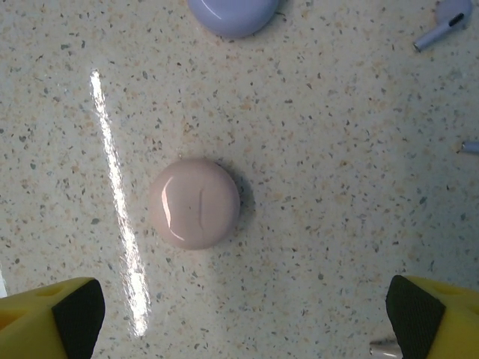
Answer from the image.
What planar nudge makes the fingers point straight at the tiny lilac earbud located at (x=453, y=13)? Round it.
11 centimetres right, 8 centimetres up
Tell me whether the jaws would still fall short of the tiny lilac earbud located at (x=453, y=13) once pushed 6 centimetres along their axis. (yes/no)
Yes
